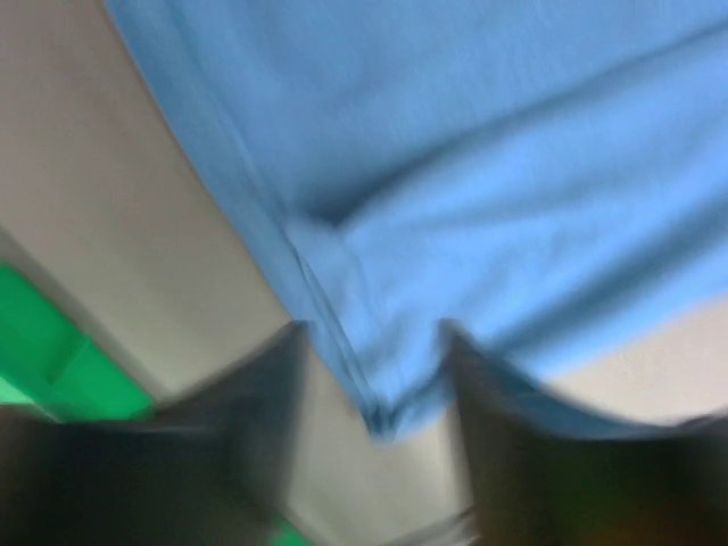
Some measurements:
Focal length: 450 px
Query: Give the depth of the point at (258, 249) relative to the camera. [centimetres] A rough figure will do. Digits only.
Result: 21
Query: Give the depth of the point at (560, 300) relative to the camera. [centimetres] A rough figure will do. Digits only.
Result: 25
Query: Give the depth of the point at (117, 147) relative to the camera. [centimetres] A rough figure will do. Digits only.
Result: 18
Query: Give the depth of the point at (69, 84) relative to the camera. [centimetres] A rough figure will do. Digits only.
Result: 17
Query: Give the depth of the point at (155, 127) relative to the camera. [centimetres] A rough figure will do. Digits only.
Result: 18
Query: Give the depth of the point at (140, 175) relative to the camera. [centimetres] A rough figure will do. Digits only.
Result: 19
